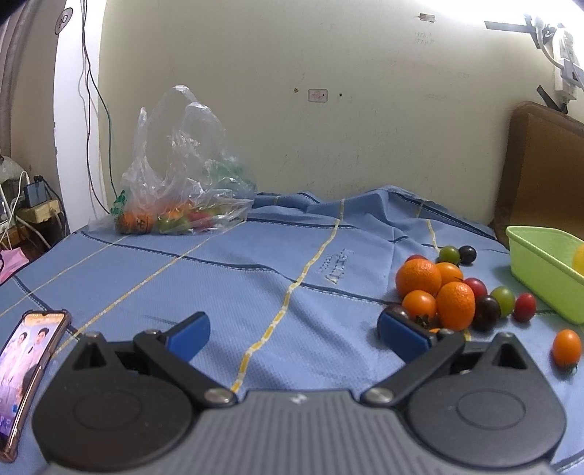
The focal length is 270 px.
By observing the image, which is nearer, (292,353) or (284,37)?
(292,353)

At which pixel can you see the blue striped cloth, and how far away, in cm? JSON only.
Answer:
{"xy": [226, 277], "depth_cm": 26.3}

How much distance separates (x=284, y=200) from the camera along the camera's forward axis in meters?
0.47

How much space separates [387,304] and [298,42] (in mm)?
435

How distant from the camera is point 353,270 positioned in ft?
0.90

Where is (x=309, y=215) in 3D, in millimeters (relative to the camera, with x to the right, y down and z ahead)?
(16, -55, 422)

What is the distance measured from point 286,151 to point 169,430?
1.525 ft

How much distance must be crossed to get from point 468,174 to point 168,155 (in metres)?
0.49

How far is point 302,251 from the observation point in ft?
1.04

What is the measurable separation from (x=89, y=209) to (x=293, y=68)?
585 mm

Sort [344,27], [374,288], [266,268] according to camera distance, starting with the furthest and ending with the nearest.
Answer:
[344,27] → [266,268] → [374,288]

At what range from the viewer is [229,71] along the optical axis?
41.0 cm

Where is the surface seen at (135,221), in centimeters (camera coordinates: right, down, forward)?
(-25.8, -4.5, 37.2)

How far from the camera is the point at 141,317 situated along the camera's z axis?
0.20 metres

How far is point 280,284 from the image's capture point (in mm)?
244

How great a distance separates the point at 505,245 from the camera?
0.36m

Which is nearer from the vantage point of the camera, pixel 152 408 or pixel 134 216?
pixel 152 408

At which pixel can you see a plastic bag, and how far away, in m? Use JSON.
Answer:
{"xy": [179, 182], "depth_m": 0.368}

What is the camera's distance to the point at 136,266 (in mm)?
280
